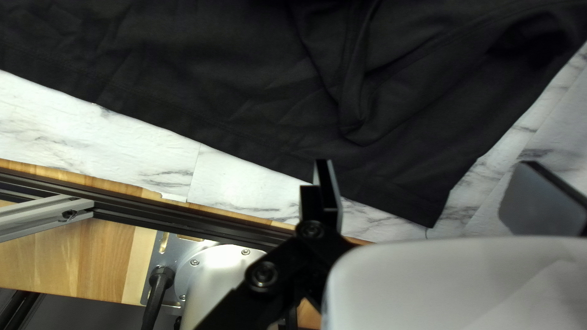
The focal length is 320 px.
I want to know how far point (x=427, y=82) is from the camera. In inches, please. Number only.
11
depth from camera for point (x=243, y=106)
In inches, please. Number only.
11
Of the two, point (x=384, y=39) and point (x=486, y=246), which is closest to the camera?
point (x=486, y=246)
